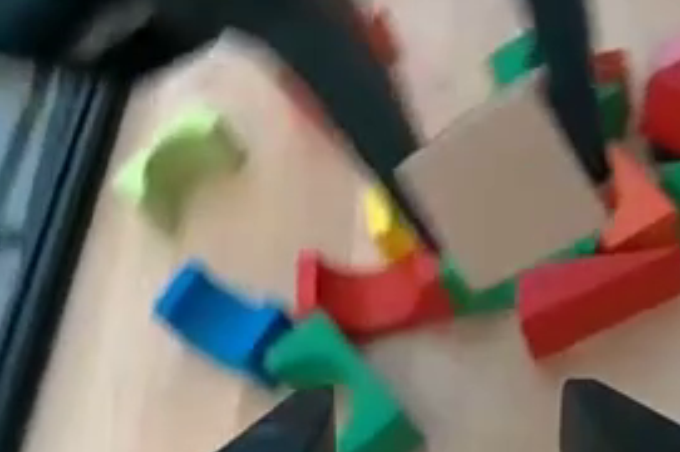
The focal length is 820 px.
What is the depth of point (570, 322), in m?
0.299
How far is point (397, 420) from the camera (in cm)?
29.5
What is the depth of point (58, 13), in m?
0.170
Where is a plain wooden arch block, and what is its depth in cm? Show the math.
Pixel: (493, 179)
Endpoints: (462, 118), (538, 263)
Size in pixels = √((538 - 462)² + (263 - 118)²) = 164 px
Physical size ≈ 3.1 cm
Distance from the camera = focal length × physical size / size in pixels = 820 × 3.1 / 164 = 15.5 cm
